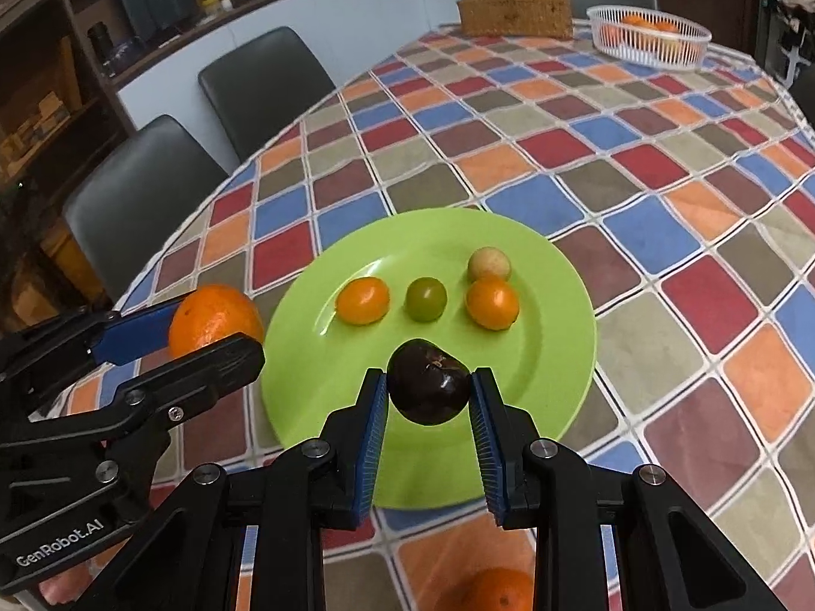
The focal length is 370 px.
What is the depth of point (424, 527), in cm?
16.7
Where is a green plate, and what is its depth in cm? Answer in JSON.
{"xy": [318, 357], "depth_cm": 24.4}
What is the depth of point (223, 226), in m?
0.400
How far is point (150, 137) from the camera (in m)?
0.621
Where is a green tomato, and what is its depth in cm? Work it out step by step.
Pixel: (424, 295)
Endpoints: (426, 277), (426, 322)
Size in the image = 322 - 277 = 45 px
Real size ≈ 2.9 cm
Distance from the camera = focal length * real size / size in the image = 370 * 2.9 / 45 = 23.8 cm
